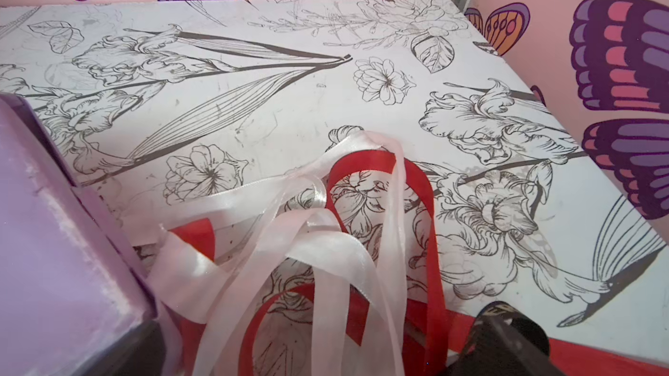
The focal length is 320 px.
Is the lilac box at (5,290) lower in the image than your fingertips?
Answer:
No
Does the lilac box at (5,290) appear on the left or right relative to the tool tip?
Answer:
Left
